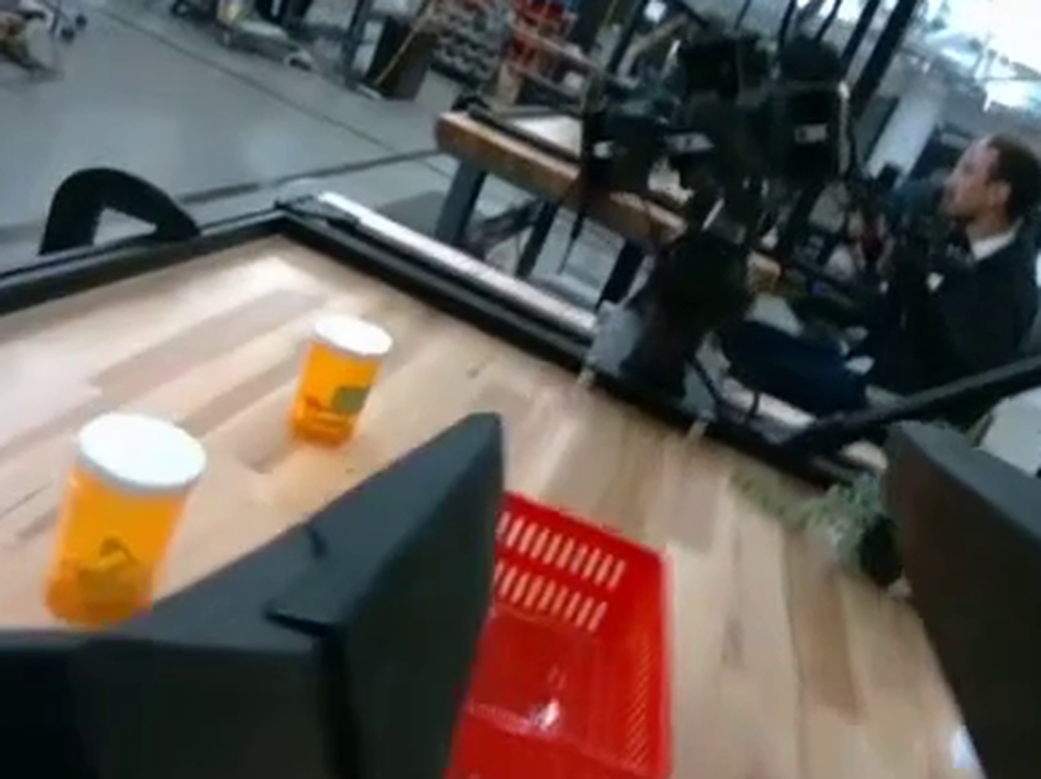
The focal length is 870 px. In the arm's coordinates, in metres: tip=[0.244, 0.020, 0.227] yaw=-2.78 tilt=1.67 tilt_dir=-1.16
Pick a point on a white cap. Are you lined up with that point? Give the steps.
White cap: pixel (145, 456)
Going straight down, the gripper lands: below the picture
Offset right in the picture ≈ -0.143 m
Offset up in the picture ≈ 0.203 m
Picture right, in the arm's axes = (cos(yaw), sin(yaw)) = (cos(-2.78), sin(-2.78)) = (-0.935, -0.354)
Picture up, in the arm's axes = (-sin(yaw), cos(yaw)) = (0.354, -0.935)
Move = offset right * picture right + offset up * picture up = -0.143 * (-0.935, -0.354) + 0.203 * (0.354, -0.935) = (0.206, -0.139) m
Target = tip + move = (0.244, 0.020) + (0.206, -0.139) = (0.450, -0.119) m
Length of the move = sqrt(0.206^2 + (-0.139)^2) = 0.249 m
Lined up (within 0.02 m)? 0.249 >= 0.02, so no
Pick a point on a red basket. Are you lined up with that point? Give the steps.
Red basket: pixel (549, 673)
Going straight down, the gripper lands: below the picture
Offset right in the picture ≈ 0.045 m
Offset up in the picture ≈ 0.260 m
Picture right, in the arm's axes = (cos(yaw), sin(yaw)) = (cos(-2.78), sin(-2.78)) = (-0.935, -0.354)
Picture up, in the arm's axes = (-sin(yaw), cos(yaw)) = (0.354, -0.935)
Move = offset right * picture right + offset up * picture up = 0.045 * (-0.935, -0.354) + 0.260 * (0.354, -0.935) = (0.050, -0.259) m
Target = tip + move = (0.244, 0.020) + (0.050, -0.259) = (0.294, -0.239) m
Length of the move = sqrt(0.050^2 + (-0.259)^2) = 0.264 m
Lined up (within 0.02 m)? 0.264 >= 0.02, so no
